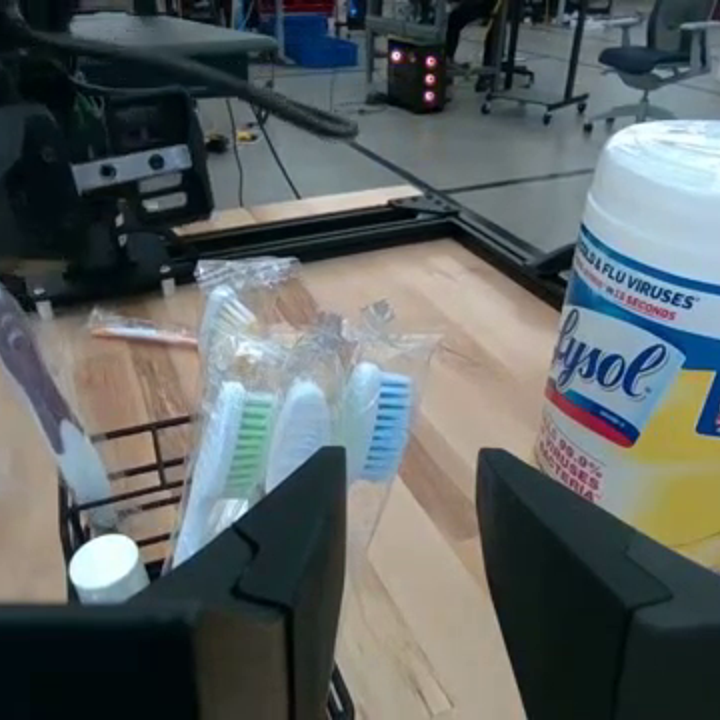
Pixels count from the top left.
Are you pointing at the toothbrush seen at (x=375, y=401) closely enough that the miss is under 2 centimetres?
yes

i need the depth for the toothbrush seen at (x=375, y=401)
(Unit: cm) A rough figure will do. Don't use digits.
fifteen centimetres

